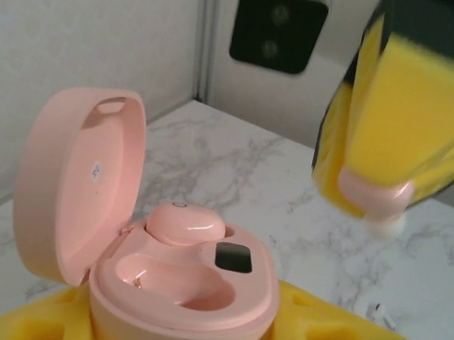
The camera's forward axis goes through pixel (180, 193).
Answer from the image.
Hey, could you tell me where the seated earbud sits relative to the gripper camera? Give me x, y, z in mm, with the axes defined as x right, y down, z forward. (1, 8, 89)
